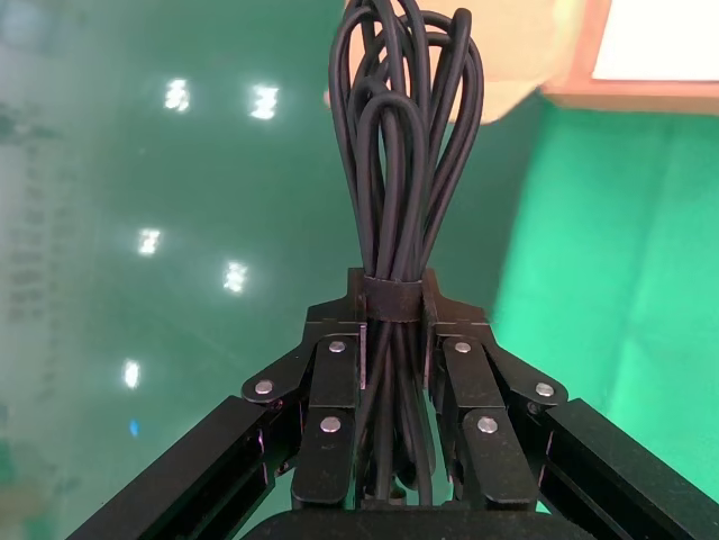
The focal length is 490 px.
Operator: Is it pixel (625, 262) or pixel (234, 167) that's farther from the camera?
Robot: pixel (234, 167)
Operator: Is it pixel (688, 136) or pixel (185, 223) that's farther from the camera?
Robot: pixel (185, 223)
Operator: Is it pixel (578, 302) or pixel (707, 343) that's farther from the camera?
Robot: pixel (578, 302)
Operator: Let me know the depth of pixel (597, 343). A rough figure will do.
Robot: 39 cm
